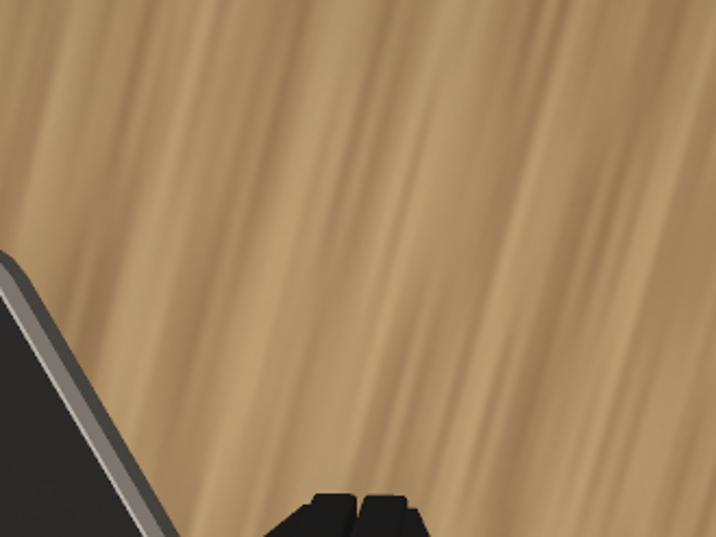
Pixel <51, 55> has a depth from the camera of five inches.
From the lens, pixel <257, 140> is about five inches away.
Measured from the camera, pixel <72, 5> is five inches away.
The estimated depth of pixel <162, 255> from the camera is five inches.
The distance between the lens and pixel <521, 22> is five inches.
